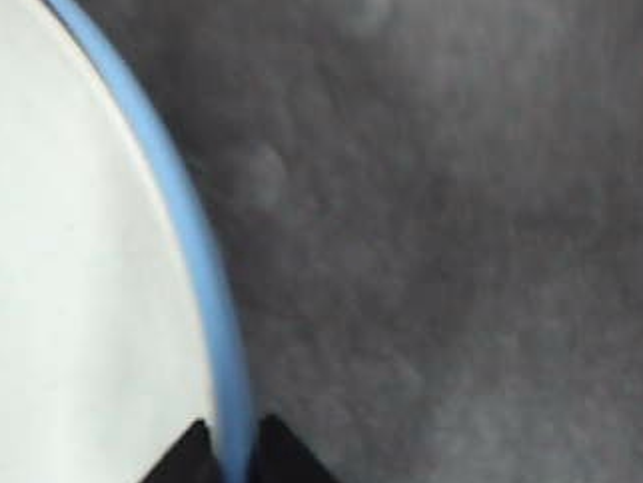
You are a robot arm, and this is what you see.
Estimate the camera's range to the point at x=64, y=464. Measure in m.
0.134

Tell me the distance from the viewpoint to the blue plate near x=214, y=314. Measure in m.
0.109

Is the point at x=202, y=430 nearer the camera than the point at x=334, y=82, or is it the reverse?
point at x=202, y=430

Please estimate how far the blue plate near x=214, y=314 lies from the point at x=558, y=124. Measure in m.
0.104

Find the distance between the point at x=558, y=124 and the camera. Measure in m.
0.187

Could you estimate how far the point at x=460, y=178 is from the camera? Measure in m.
0.188

